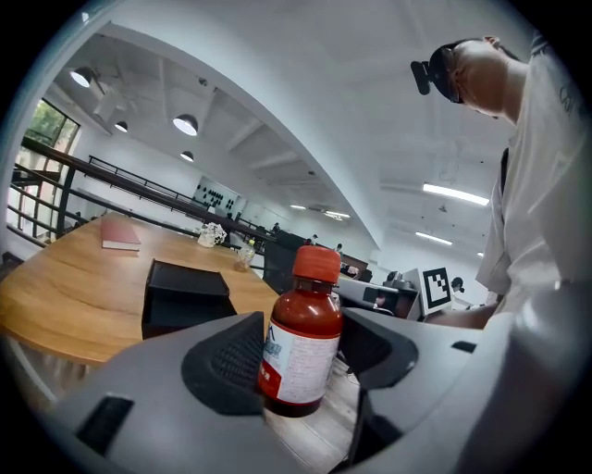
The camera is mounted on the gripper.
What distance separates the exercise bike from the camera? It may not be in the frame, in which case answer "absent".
absent

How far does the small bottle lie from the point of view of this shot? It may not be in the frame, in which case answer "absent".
8 centimetres

